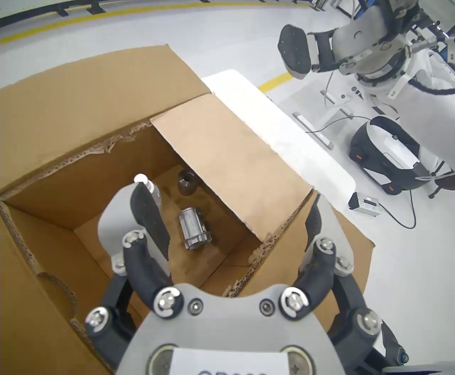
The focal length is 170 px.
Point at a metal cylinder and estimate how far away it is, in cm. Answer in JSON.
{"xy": [196, 234], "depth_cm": 28.7}
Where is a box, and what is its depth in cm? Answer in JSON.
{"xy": [86, 125], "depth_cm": 19.2}
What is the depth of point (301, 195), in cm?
24.9
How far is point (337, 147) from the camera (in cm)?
155.3
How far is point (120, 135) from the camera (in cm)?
21.3
